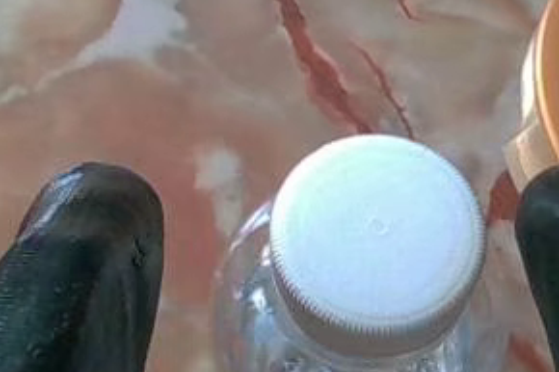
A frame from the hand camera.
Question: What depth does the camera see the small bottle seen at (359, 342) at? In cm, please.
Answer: Somewhere near 9.6 cm.

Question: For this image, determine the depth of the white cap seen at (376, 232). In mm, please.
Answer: Approximately 100 mm.

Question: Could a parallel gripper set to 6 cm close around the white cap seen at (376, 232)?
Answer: yes

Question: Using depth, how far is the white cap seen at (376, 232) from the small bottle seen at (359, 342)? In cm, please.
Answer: Just about 1.4 cm.

